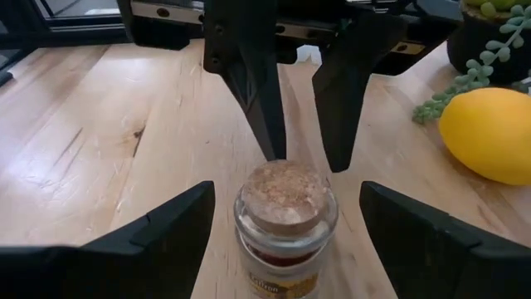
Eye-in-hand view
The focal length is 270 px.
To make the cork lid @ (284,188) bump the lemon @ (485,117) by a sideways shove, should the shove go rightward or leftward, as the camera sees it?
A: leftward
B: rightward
B
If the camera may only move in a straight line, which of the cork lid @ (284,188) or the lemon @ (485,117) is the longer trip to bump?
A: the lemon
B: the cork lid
A
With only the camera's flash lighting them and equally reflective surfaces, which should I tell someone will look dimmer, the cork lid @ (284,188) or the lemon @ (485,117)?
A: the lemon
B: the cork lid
A
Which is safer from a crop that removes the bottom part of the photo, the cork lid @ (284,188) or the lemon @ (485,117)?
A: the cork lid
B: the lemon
B
